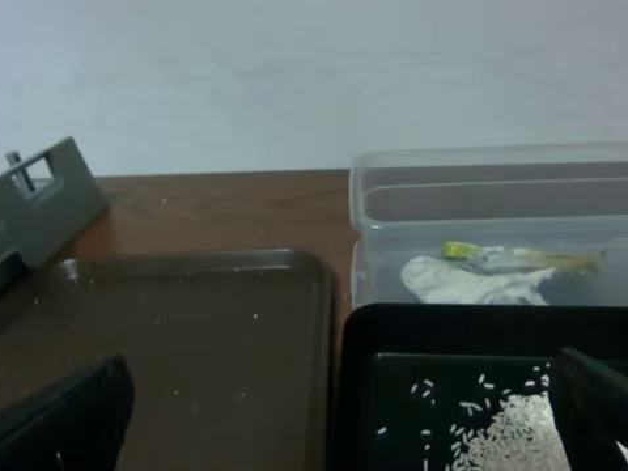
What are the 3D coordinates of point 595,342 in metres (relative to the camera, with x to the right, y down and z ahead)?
(0.195, 0.074, 0.283)

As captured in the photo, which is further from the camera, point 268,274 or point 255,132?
point 255,132

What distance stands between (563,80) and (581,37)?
0.05 meters

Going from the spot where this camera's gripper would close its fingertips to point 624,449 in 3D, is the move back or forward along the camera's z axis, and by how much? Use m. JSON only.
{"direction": "back", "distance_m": 0.020}

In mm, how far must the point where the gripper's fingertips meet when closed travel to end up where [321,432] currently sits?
187

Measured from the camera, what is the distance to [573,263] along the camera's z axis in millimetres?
325

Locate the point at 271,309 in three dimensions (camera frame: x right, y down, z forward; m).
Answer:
(-0.036, 0.063, 0.364)

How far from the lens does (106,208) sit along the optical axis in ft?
1.88

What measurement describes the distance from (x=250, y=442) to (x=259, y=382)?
0.147 feet

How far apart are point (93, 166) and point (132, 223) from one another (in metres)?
0.20

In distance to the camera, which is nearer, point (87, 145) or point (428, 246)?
point (428, 246)

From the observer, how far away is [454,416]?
26.0 centimetres

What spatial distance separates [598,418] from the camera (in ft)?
0.25

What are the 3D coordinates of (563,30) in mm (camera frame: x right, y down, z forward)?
(300, -247, 493)

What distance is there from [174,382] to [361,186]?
0.20 m

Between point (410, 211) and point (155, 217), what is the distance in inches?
12.70

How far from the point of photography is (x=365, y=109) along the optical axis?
57.3cm

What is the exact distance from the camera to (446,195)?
380 mm

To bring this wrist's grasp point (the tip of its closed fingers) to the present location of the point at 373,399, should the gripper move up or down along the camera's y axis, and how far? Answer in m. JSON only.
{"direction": "down", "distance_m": 0.073}

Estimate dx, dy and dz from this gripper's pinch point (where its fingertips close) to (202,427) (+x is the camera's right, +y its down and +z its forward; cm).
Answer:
(-7.5, 8.7, 17.8)

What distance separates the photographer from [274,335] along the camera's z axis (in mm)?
336

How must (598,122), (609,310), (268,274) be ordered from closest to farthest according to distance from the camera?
1. (609,310)
2. (268,274)
3. (598,122)

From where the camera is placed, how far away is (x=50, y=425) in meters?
0.07

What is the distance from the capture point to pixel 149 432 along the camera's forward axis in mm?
274

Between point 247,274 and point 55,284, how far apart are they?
0.19 m

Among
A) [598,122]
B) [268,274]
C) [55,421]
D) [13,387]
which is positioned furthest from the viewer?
[598,122]

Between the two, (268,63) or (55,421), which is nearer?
(55,421)
